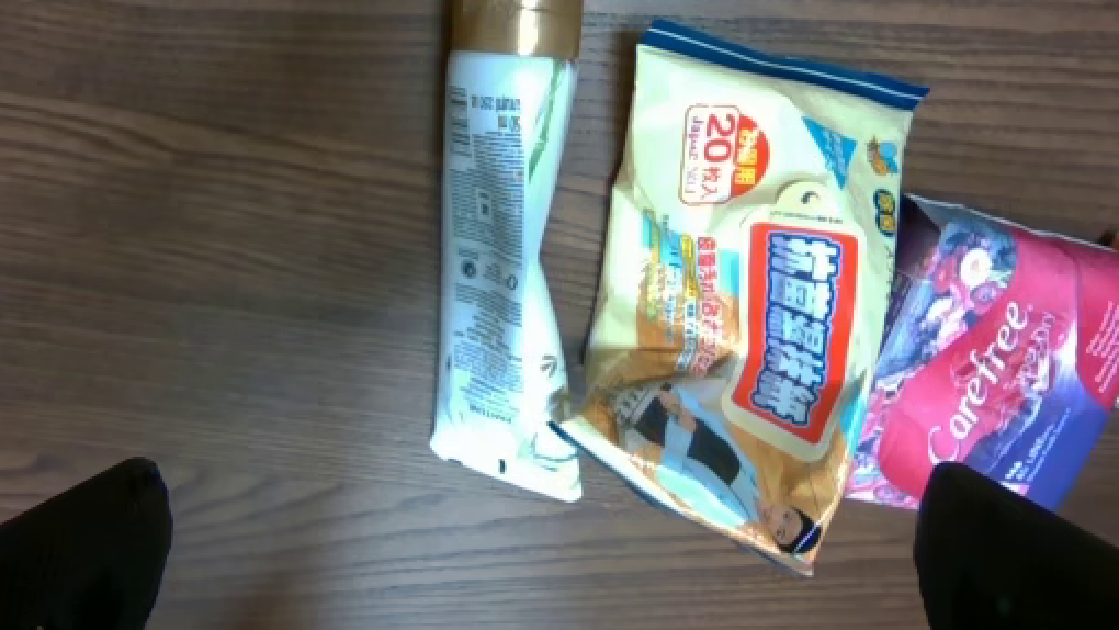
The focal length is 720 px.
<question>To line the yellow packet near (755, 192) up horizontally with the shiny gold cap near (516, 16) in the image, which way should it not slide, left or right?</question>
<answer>right</answer>
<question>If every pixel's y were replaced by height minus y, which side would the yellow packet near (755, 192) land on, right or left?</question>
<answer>right</answer>
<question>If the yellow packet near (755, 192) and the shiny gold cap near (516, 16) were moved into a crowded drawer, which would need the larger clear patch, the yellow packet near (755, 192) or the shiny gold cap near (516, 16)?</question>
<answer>the yellow packet</answer>
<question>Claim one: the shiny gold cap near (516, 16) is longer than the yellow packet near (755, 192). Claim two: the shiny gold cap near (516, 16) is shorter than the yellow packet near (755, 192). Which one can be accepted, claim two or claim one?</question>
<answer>claim two</answer>
